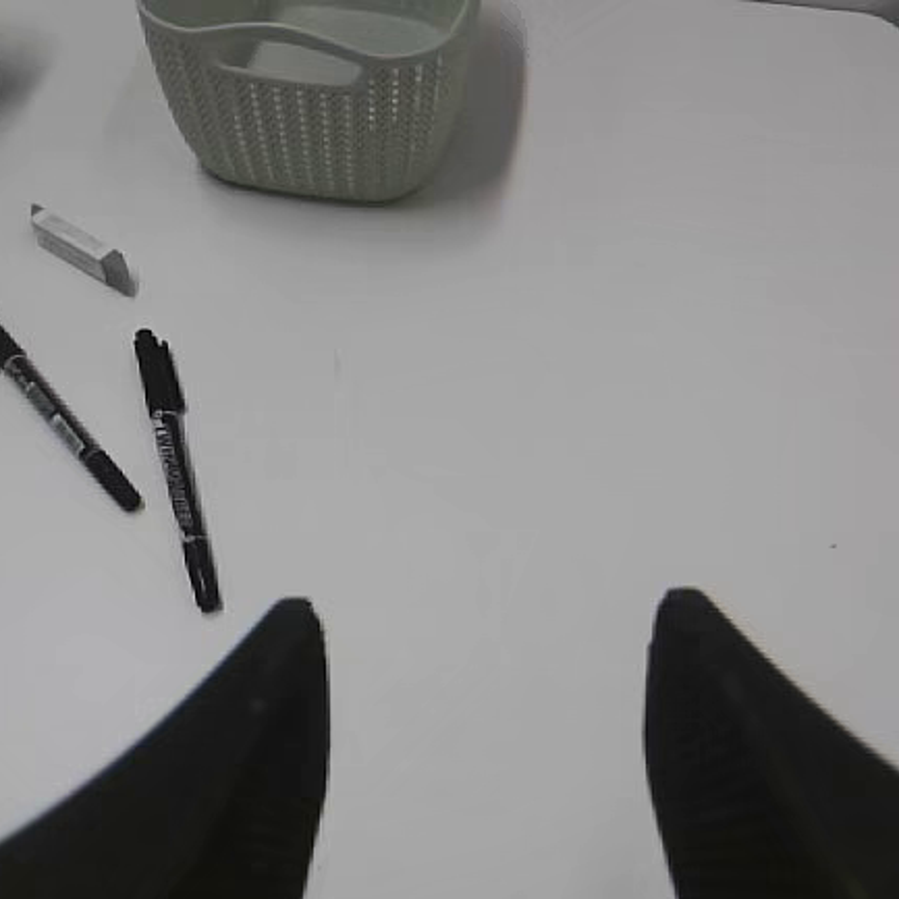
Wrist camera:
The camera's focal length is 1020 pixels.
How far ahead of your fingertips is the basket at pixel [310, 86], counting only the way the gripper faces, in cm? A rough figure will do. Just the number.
37
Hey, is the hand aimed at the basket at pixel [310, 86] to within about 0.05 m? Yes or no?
No.
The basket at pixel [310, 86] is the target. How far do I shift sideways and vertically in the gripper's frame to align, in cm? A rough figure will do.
7 to the left, 4 up
